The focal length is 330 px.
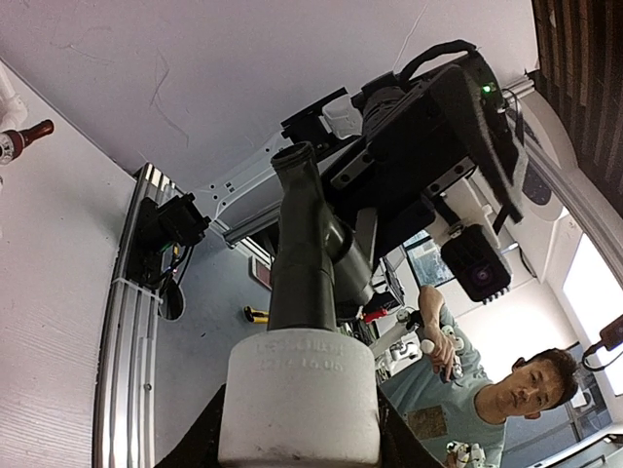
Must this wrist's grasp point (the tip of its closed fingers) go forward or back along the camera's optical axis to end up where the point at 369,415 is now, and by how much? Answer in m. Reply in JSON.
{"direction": "back", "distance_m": 0.034}

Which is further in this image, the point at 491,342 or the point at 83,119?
the point at 491,342

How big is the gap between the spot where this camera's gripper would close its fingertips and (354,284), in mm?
84

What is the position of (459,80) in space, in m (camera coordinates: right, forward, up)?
(0.074, 0.133, 0.069)

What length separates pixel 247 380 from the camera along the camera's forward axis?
0.208 feet

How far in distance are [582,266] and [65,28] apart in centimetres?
426.6

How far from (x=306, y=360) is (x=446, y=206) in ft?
0.617

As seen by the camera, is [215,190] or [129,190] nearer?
[215,190]

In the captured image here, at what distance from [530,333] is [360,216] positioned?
480.2 centimetres

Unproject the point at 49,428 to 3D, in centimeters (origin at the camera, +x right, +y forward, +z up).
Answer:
(-31.2, 27.1, -24.6)

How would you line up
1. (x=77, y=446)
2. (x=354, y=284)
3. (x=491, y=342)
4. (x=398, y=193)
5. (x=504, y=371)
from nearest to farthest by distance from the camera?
(x=354, y=284) < (x=398, y=193) < (x=77, y=446) < (x=504, y=371) < (x=491, y=342)

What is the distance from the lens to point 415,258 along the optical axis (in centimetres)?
546.0

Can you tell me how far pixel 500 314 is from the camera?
158.93 inches

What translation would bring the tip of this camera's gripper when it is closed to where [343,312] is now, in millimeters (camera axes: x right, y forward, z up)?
(20, 74, 8)

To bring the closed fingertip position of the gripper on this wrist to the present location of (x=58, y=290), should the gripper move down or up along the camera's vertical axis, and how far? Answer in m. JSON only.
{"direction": "down", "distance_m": 0.038}

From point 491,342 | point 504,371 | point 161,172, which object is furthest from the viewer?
point 491,342

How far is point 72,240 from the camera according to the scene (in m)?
0.446

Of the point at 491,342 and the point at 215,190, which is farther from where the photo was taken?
the point at 491,342

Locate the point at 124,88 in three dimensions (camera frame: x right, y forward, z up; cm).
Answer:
(-34.6, 53.9, 27.0)

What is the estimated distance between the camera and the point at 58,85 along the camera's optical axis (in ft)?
1.594

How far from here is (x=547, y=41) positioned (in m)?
1.677

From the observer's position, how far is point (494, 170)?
108 mm

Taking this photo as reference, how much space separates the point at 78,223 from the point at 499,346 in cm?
482.1

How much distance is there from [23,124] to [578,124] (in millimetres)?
2998

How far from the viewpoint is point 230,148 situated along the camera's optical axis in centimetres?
69.9

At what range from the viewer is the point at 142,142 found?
636 mm

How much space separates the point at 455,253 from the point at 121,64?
0.621 meters
